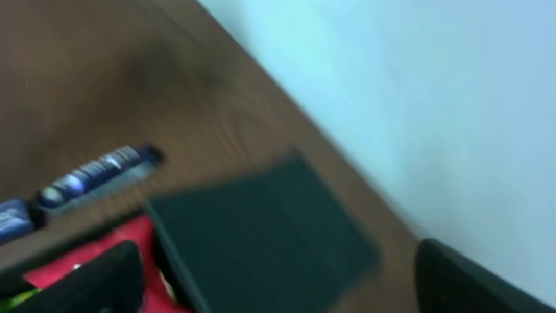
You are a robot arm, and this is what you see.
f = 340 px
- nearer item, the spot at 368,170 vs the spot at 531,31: spot at 531,31
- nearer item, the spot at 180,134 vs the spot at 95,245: spot at 95,245
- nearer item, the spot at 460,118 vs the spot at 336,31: spot at 460,118
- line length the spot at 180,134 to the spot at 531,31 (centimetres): 43.8
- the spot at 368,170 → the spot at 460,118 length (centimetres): 18.5
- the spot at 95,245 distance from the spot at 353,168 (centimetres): 36.6
